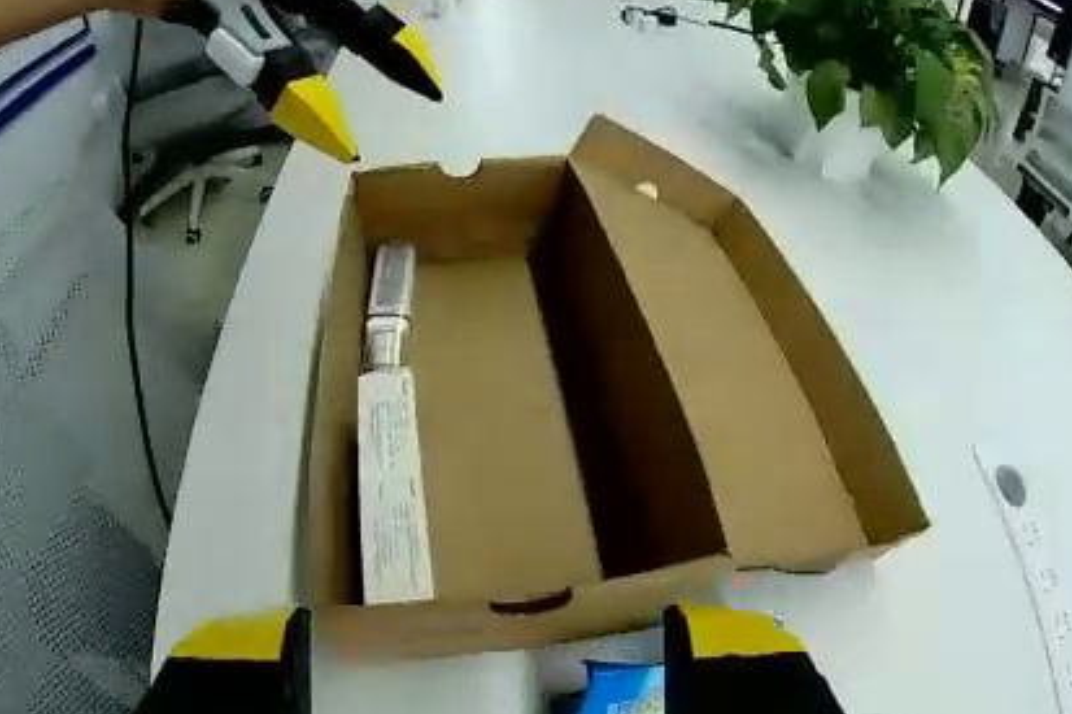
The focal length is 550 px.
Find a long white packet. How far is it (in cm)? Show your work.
Position in the image: (390, 481)
Edge pixels: (359, 487), (421, 483)
Span in pixels = sqrt((421 - 359)^2 + (487 - 483)^2) = 62 px
True span ≈ 2.7 cm
Distance from the camera = focal length * true span / span in pixels = 550 * 2.7 / 62 = 24.0 cm
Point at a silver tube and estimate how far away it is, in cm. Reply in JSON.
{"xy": [388, 292], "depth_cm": 35.5}
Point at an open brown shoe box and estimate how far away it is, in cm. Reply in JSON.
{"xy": [767, 447], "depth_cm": 24.3}
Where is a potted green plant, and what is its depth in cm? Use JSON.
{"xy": [860, 35], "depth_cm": 38.1}
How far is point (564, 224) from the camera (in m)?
0.37
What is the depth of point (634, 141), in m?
0.36
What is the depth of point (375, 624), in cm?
17.1
